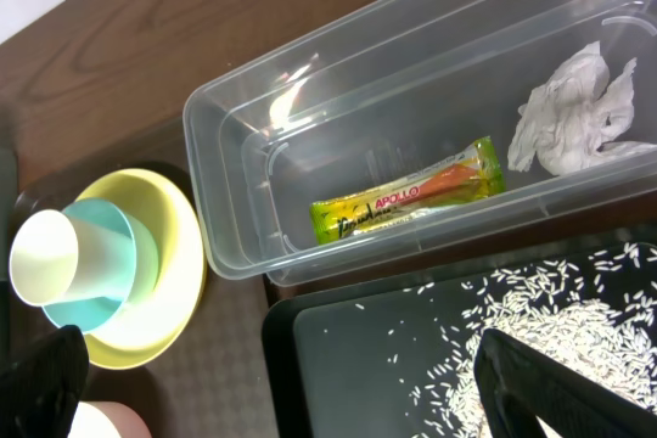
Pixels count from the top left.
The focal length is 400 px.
Q: how far is the white cup at x=73, y=257 away from the gripper tips
A: Measured from the fingertips, the white cup at x=73, y=257 is 25.6cm away.
Q: Right or left: which way to slide the gripper toward the light blue bowl at x=86, y=314?
A: Aligning the TCP with the light blue bowl at x=86, y=314 requires a shift to the left.
Q: Moving forward 40cm along where it's aimed, does the hand stay short of the light blue bowl at x=86, y=314?
A: No.
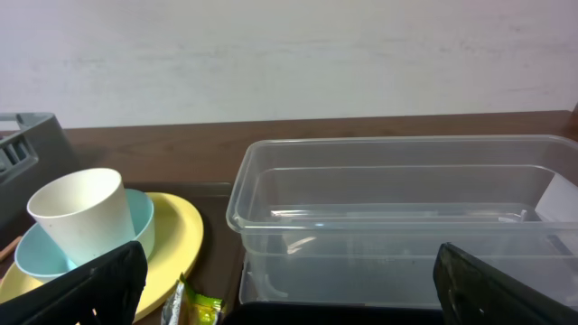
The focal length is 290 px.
Q: how far is the yellow plate at x=177, y=217 away from the gripper tips
A: Measured from the fingertips, the yellow plate at x=177, y=217 is 28.8cm away.
